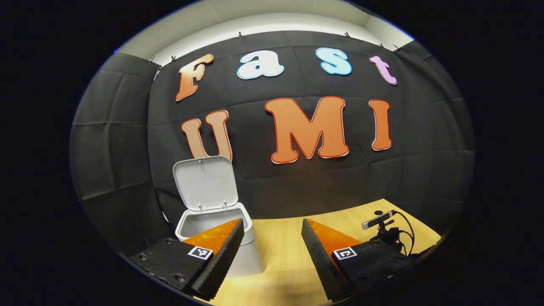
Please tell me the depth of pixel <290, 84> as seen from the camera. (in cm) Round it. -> 55 centimetres
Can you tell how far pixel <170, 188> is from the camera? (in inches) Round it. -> 27 inches
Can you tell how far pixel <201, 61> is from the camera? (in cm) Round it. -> 59 centimetres
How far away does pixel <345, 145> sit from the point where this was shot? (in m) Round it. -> 0.57 metres
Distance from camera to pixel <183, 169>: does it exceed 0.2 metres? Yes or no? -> Yes
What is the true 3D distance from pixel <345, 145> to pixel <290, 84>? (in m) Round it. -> 0.42 metres
